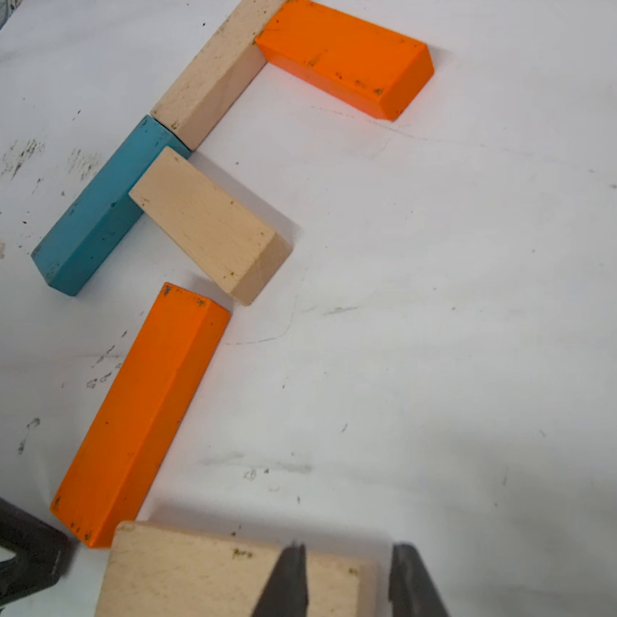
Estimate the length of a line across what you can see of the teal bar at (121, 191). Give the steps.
Real span: about 8.7 cm
Endpoints: (47, 282), (171, 132)
Span in pixels = sqrt((171 - 47)^2 + (282 - 132)^2) = 195 px
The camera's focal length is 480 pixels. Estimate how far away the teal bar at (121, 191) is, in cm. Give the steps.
Distance = focal length * real span / span in pixels = 480 * 8.7 / 195 = 21.4 cm
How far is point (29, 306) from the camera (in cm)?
24.7
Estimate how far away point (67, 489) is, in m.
0.17
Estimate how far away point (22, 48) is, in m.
0.38
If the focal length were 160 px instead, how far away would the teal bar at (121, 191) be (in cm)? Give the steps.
Distance = focal length * real span / span in pixels = 160 * 8.7 / 195 = 7.1 cm
